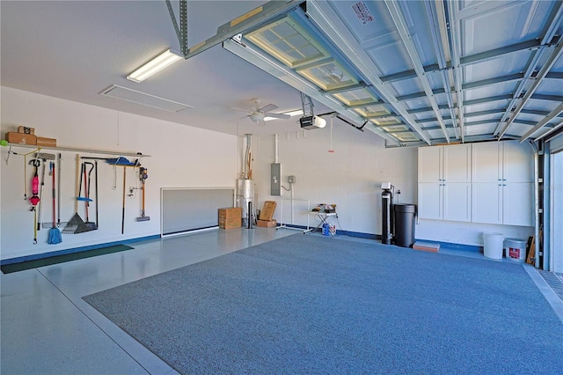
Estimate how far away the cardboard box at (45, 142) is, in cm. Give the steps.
Endpoints: (36, 141), (56, 143)
Actual size ~ 36.4 cm
Apparent size = sqrt((56 - 36)**2 + (143 - 141)**2) = 20 px
Focal length ~ 260 px
Distance = focal length * actual size / apparent size = 260 * 36.4 / 20 = 473.2 cm
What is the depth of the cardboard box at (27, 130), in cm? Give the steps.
Endpoints: (17, 129), (34, 131)
Actual size ~ 30.2 cm
Apparent size = sqrt((34 - 17)**2 + (131 - 129)**2) = 17 px
Distance = focal length * actual size / apparent size = 260 * 30.2 / 17 = 461.9 cm
